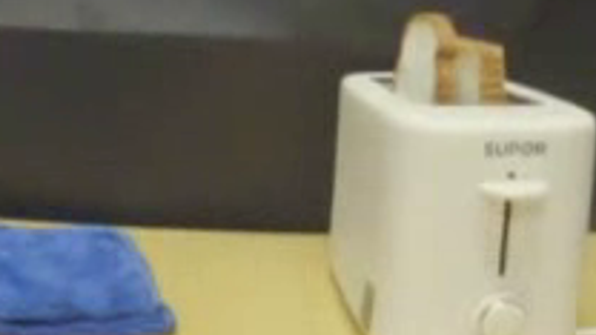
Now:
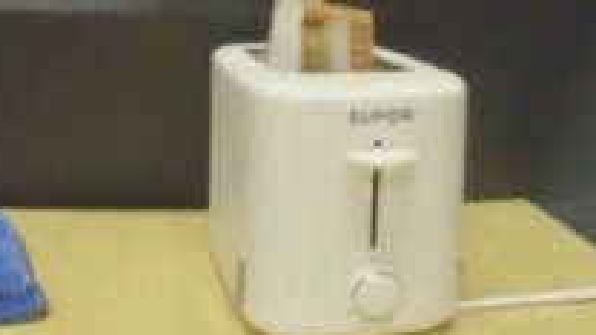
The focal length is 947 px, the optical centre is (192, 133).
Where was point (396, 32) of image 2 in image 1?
[524, 65]
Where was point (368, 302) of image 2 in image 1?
[492, 328]
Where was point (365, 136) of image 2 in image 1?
[498, 167]
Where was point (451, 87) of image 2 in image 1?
[582, 121]
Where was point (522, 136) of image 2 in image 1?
out of view
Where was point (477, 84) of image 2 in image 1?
out of view
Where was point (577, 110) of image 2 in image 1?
out of view
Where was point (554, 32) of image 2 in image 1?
out of view
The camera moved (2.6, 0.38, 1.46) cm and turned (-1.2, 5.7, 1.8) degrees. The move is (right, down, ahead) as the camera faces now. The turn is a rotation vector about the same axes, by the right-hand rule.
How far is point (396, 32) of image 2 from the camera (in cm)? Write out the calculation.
Match in image 1: (524, 65)
Lens distortion: too large to triangulate
Depth by eye ≈ 74.3 cm
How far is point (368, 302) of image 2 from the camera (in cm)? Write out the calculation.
Match in image 1: (492, 328)
Lens distortion: too large to triangulate
Depth by eye ≈ 51.8 cm
